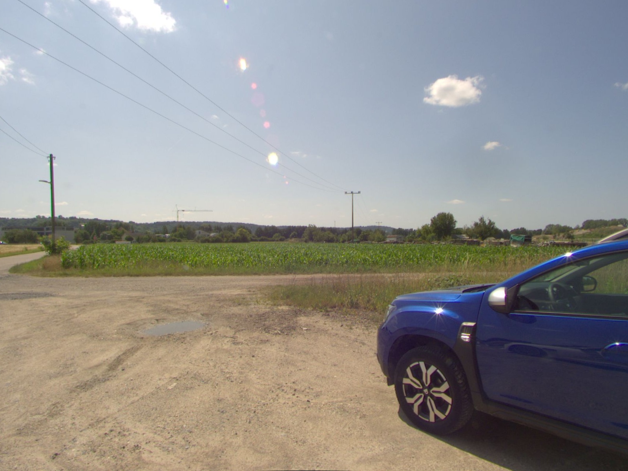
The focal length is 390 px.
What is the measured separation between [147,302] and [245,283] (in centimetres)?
459

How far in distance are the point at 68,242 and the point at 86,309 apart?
2843cm

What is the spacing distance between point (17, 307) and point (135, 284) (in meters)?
4.35

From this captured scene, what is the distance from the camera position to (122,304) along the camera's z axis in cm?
905

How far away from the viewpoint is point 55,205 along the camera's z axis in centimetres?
3162

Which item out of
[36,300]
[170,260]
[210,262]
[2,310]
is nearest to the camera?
[2,310]

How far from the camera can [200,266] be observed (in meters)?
17.8

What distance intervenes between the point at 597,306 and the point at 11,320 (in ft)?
30.2

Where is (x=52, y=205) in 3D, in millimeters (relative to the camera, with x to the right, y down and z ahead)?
(-21643, -2404, 31374)

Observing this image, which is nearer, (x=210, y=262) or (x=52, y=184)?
(x=210, y=262)

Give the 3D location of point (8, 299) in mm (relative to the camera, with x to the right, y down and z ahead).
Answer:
(-7712, 1562, 9509)

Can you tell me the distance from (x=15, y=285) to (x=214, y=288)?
6.77 meters

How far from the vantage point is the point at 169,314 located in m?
8.09

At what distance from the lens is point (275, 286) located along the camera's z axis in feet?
41.9

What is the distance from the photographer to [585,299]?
3671 millimetres

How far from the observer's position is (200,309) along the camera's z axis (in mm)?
8683

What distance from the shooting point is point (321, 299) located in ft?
29.5

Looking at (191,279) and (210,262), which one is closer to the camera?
(191,279)

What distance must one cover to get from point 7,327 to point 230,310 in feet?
13.3

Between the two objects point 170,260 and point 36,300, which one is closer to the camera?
point 36,300

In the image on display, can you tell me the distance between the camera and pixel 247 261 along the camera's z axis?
726 inches

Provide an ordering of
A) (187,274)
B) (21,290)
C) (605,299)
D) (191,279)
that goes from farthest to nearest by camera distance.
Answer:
1. (187,274)
2. (191,279)
3. (21,290)
4. (605,299)

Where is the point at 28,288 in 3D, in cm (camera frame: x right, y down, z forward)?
(-894, 160, 1183)
